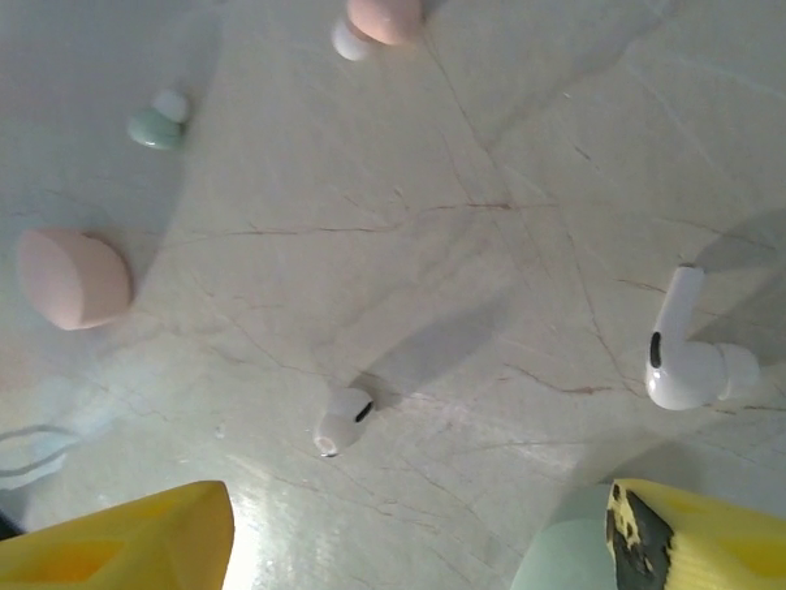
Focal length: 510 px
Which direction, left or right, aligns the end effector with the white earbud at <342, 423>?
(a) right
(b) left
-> b
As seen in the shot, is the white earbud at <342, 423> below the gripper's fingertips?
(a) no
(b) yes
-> a
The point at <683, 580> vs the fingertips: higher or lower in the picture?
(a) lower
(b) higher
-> a
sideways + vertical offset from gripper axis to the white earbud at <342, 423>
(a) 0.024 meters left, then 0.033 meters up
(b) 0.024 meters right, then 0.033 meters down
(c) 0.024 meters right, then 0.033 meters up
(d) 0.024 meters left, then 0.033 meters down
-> d
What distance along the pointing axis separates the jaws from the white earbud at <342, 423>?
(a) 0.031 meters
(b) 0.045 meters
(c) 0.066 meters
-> c
